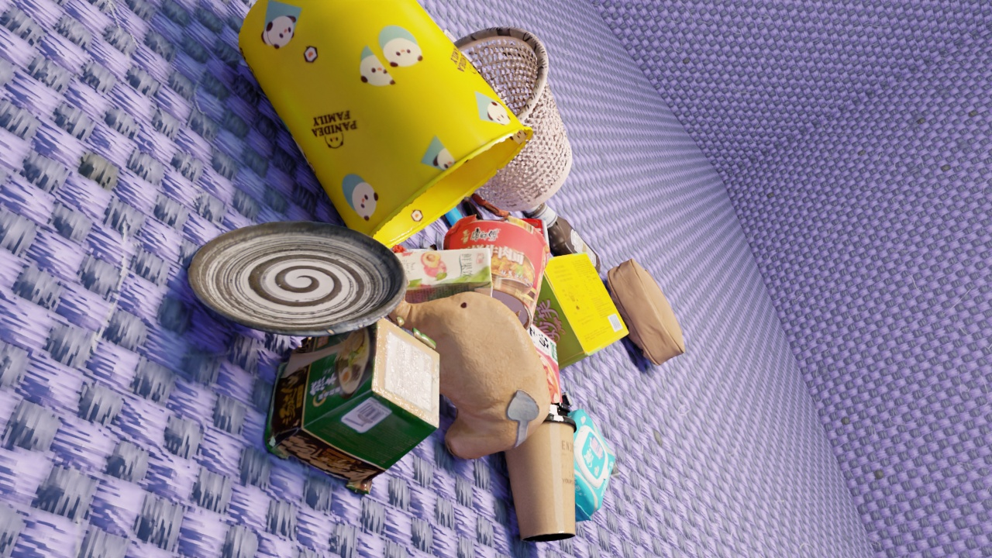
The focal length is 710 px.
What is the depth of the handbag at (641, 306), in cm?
136.0
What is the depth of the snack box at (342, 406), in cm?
60.8
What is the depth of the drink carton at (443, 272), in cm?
78.1
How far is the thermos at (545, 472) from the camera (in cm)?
80.4
